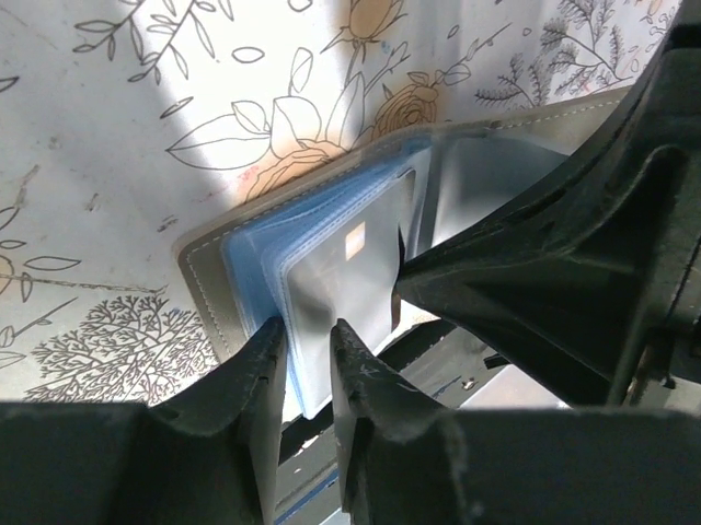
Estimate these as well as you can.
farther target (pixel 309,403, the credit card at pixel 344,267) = pixel 309,403
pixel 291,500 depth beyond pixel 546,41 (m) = 0.10
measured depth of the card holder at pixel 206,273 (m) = 0.13
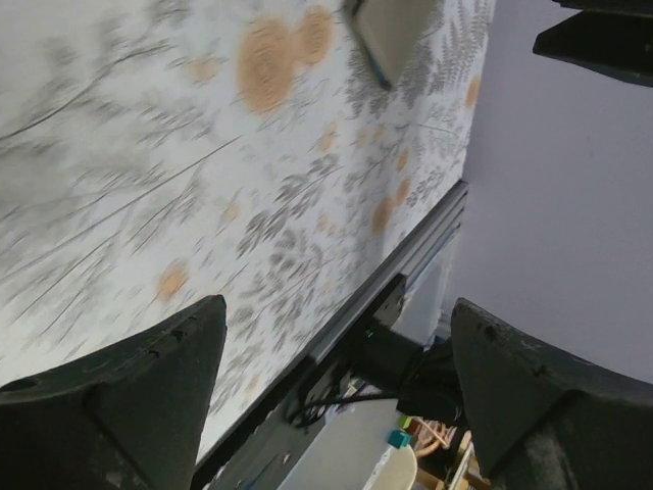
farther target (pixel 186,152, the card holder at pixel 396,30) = card holder at pixel 396,30
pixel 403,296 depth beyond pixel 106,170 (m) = 0.36
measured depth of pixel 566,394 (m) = 0.07
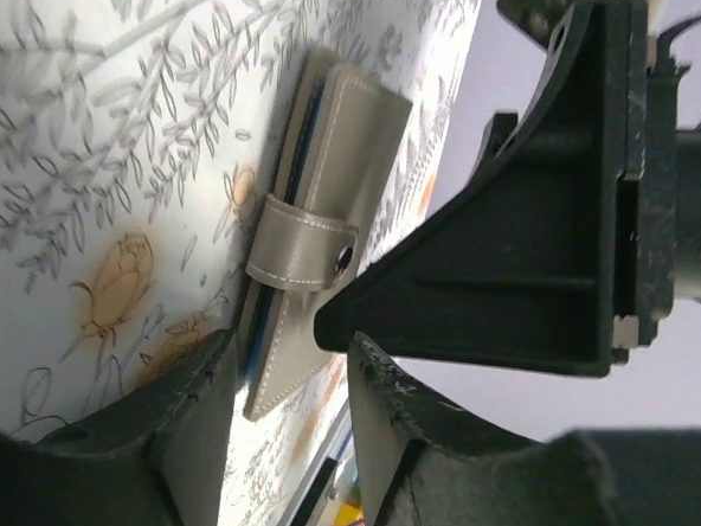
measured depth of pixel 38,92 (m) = 0.06
